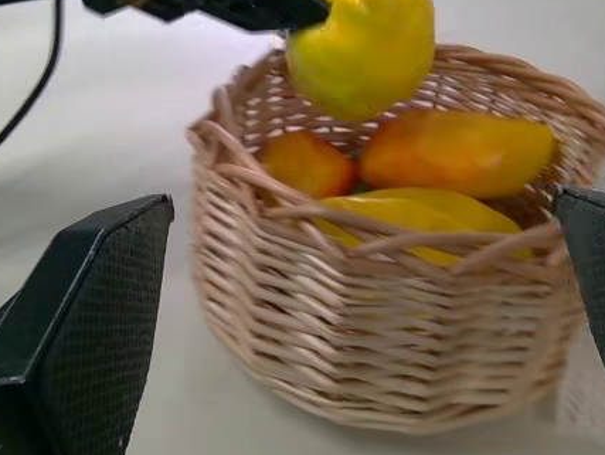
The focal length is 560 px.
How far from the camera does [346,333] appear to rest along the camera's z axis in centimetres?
19.3

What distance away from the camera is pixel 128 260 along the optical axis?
0.080 metres

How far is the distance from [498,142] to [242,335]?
158mm

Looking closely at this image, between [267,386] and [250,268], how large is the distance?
5.4cm

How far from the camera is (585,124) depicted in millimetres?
263

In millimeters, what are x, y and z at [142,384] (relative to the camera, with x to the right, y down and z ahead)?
(-24, 23, 85)

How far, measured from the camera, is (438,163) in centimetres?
28.5

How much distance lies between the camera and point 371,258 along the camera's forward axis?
6.87 inches

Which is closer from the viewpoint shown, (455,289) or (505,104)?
(455,289)

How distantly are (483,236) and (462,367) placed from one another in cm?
5.2

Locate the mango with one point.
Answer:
(455,150)

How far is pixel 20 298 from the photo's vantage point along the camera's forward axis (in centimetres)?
6.5

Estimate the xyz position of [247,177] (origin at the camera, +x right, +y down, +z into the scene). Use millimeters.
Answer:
(-19, -17, 191)

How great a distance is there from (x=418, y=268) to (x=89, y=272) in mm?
121

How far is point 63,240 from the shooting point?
2.89 inches

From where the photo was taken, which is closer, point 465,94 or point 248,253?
point 248,253

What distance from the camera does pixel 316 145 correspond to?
29.9cm
